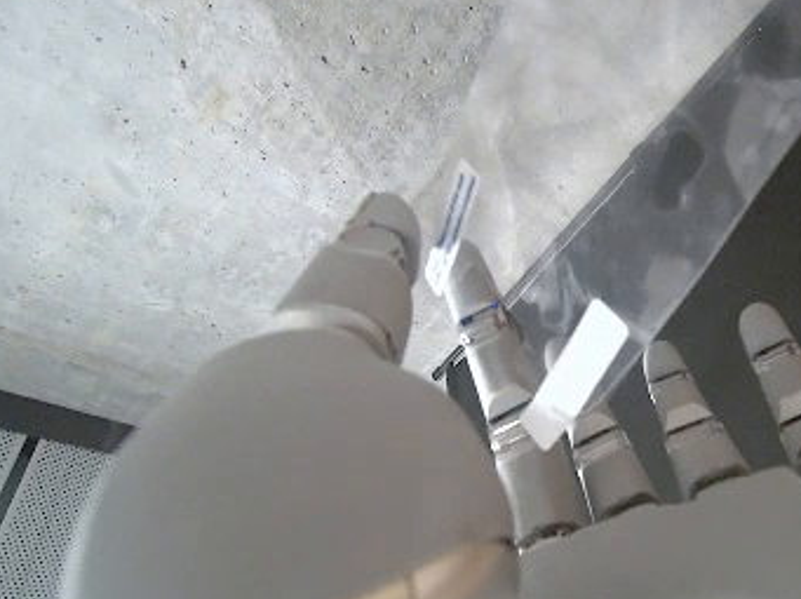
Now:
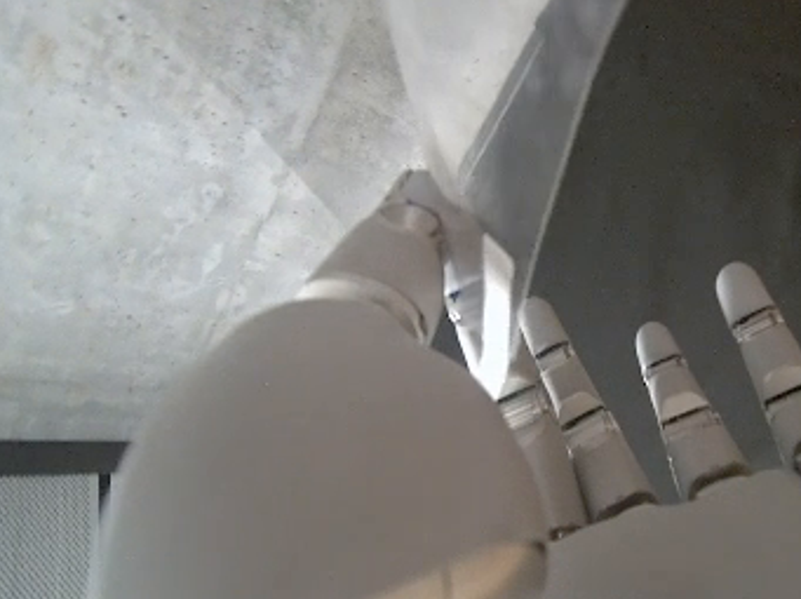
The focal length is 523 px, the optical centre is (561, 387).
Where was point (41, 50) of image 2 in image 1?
[216, 98]
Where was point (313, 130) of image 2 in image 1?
[417, 202]
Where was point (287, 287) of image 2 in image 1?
hidden
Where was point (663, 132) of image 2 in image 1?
[733, 269]
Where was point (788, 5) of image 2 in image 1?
out of view
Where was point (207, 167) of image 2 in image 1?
[319, 214]
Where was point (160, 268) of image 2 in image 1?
[254, 291]
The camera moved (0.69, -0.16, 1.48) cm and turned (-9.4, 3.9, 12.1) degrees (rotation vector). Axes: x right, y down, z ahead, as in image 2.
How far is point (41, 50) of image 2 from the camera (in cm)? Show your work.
Same point in image 1: (216, 98)
Lens distortion: small, but non-square pixels can throw off triangulation
Depth by eye ≈ 64.8 cm
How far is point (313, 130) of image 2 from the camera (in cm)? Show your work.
Same point in image 1: (417, 202)
Lens distortion: small, but non-square pixels can throw off triangulation
Depth by eye ≈ 86.1 cm
